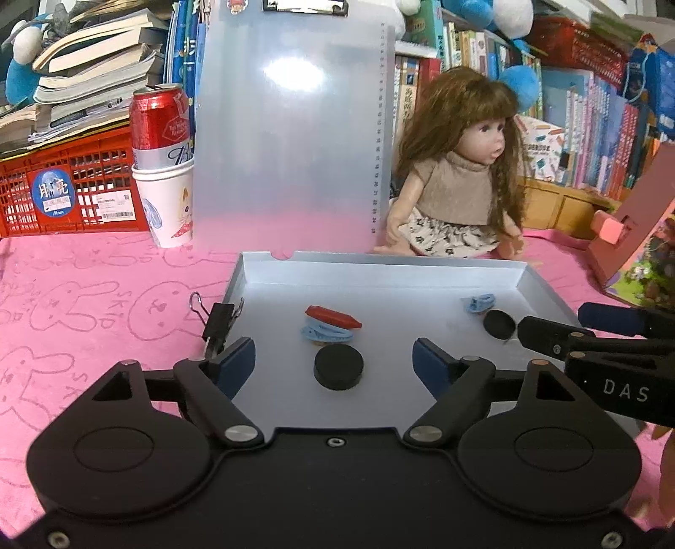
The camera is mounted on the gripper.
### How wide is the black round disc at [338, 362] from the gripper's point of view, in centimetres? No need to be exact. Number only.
3

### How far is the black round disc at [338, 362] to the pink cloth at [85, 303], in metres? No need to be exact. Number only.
0.25

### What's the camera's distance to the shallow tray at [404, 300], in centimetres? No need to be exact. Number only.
28

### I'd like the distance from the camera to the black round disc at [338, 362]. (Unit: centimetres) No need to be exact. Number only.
20

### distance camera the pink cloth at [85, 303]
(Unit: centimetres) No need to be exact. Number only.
23

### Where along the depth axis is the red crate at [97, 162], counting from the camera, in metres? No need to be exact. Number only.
0.31

